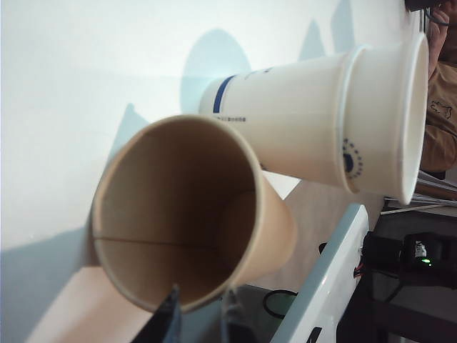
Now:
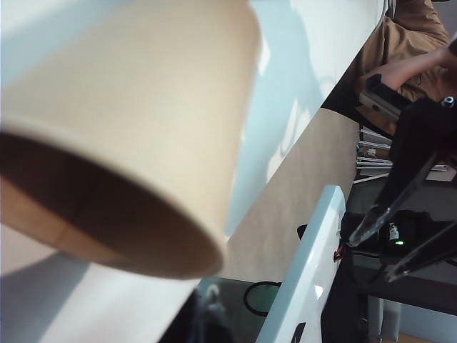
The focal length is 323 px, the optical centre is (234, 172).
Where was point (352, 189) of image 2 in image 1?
[379, 219]
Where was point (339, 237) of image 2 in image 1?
[360, 254]
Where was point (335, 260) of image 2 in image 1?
[355, 276]
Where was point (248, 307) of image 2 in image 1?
[267, 309]
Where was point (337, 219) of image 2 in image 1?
[359, 237]
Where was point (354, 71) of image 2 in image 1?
hidden
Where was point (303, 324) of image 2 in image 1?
[319, 328]
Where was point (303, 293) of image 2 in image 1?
[320, 299]
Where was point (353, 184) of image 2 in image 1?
[380, 215]
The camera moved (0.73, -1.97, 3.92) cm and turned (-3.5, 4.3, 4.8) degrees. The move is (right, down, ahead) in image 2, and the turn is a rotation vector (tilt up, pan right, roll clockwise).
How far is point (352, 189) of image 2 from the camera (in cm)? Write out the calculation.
Same point in image 1: (379, 219)
Lens distortion: small
Corrected for the turn = (379, 219) rotated by (3.5, -4.3, -4.8) degrees = (353, 187)
Shift in y = 187 - 189 = -2 px, too small to triangulate
Depth ≈ 488.4 cm
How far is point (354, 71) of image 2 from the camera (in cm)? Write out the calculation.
Same point in image 1: hidden, so can't triangulate
Depth ≈ 121.7 cm
